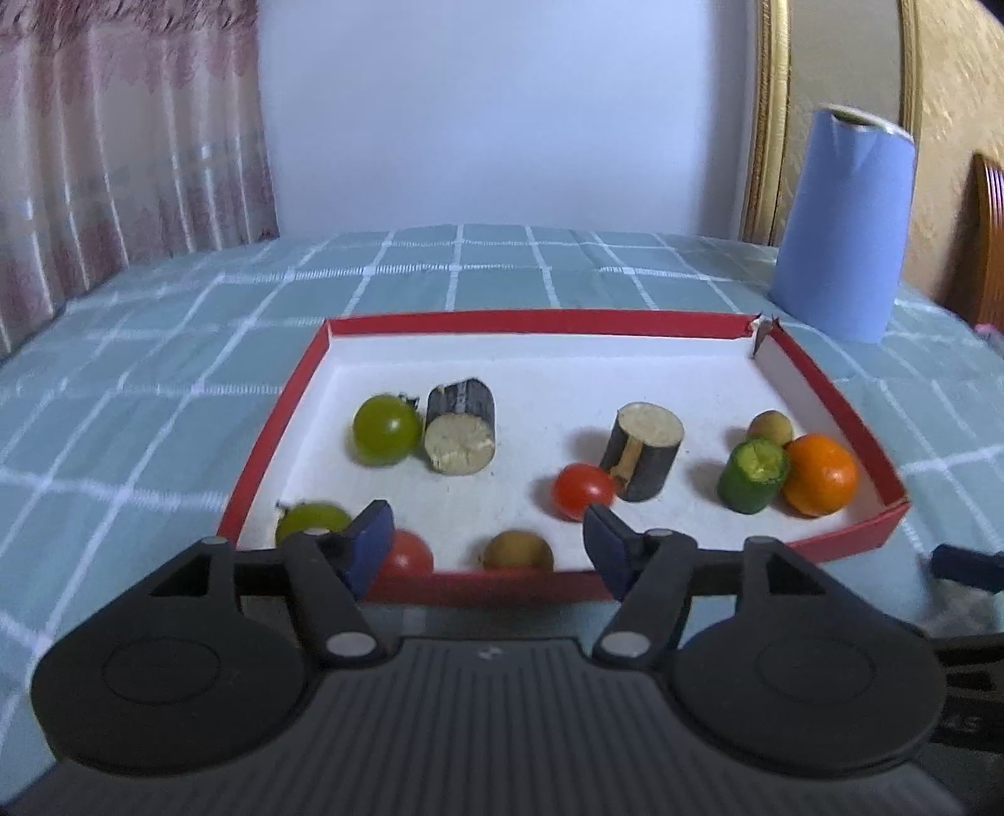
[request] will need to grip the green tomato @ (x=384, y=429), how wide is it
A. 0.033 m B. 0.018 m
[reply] A.
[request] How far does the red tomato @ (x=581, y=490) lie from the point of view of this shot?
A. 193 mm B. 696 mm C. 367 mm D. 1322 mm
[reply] A.
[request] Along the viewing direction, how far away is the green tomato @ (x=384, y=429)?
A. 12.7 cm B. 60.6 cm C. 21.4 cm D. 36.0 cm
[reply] C.
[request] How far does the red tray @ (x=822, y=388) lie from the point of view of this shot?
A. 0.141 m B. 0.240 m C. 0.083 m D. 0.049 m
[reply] B.
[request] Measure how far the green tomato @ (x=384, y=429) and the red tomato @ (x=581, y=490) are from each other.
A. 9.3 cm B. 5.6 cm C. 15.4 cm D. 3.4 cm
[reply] A.
